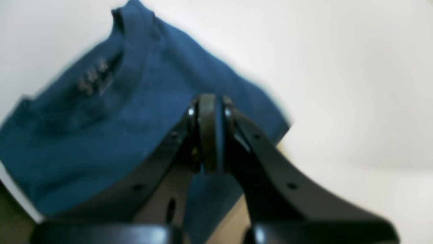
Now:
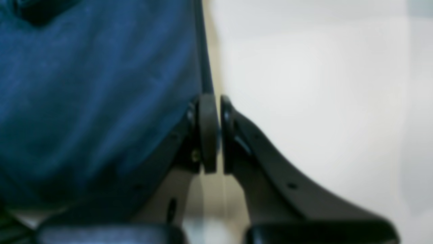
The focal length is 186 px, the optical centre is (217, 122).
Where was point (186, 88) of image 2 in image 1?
hidden
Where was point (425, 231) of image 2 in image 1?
out of view
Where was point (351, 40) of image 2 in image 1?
[420, 194]
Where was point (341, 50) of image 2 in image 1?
[410, 201]
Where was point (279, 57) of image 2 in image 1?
[356, 192]
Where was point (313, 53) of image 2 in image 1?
[385, 196]
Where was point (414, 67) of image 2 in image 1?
out of view
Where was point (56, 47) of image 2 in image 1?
hidden
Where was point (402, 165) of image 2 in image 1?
out of view
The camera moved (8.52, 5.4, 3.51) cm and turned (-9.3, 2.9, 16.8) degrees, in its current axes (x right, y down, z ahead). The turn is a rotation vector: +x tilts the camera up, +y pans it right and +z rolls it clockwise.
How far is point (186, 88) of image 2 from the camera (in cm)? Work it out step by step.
Same point in image 1: hidden, so can't triangulate
Depth by eye ≈ 14.3 cm
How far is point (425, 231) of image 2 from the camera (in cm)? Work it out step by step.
Same point in image 1: out of view, so can't triangulate
Depth by eye ≈ 14.3 cm
